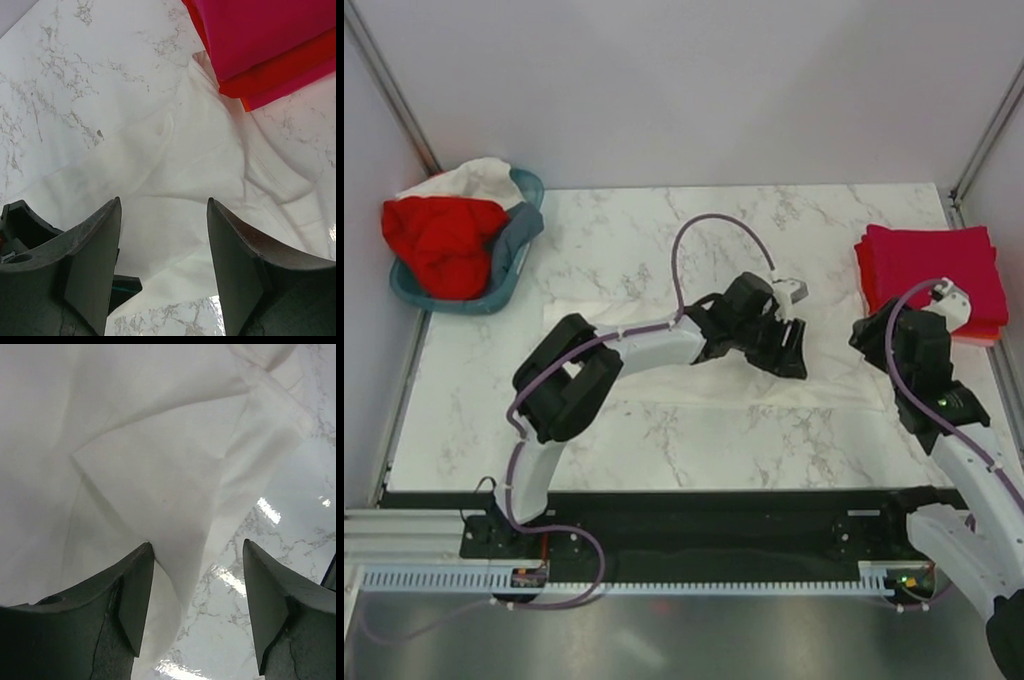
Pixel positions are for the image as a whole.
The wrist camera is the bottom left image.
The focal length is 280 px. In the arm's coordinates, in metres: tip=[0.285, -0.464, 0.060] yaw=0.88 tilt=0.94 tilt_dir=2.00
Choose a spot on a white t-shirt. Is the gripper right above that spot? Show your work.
White t-shirt: at (147, 463)
Where the gripper would land: (165, 537)
Offset right in the picture ≈ -0.012 m
Offset up in the picture ≈ 0.049 m
Picture right, in the arm's axes = (cos(yaw), sin(yaw)) = (cos(0.88), sin(0.88)) = (0.637, 0.771)
Picture up, in the arm's axes = (-sin(yaw), cos(yaw)) = (-0.771, 0.637)
Move = offset right × picture right + offset up × picture up = -0.012 × (0.637, 0.771) + 0.049 × (-0.771, 0.637) = (-0.045, 0.022) m
Target = tip + move = (0.285, -0.464) + (-0.045, 0.022) = (0.240, -0.442) m
Distance to move = √((-0.045)² + 0.022²) = 0.050 m
Lined up (within 0.02 m)? 0.050 ≥ 0.02, so no
